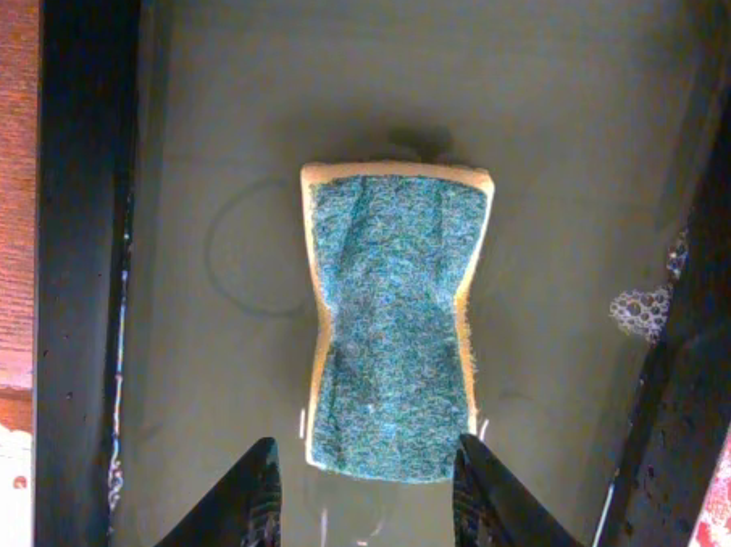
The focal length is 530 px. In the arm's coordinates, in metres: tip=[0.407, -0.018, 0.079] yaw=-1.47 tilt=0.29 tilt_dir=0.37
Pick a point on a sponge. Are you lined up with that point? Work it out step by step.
Sponge: at (396, 213)
Where the gripper would land: (382, 361)
Error right in the picture: about 0.002 m
Error up in the picture: about 0.042 m
Picture right, in the arm's axes = (cos(yaw), sin(yaw)) = (cos(-1.47), sin(-1.47)) = (0.101, -0.995)
Picture up, in the arm's axes = (-sin(yaw), cos(yaw)) = (0.995, 0.101)
Move = error right * picture right + error up * picture up = 0.002 * (0.101, -0.995) + 0.042 * (0.995, 0.101) = (0.042, 0.002) m
Goal = tip + move = (0.407, -0.018) + (0.042, 0.002) = (0.449, -0.016) m
Distance to move = sqrt(0.042^2 + 0.002^2) = 0.042 m
Lined up (within 0.02 m)? 0.042 >= 0.02, so no
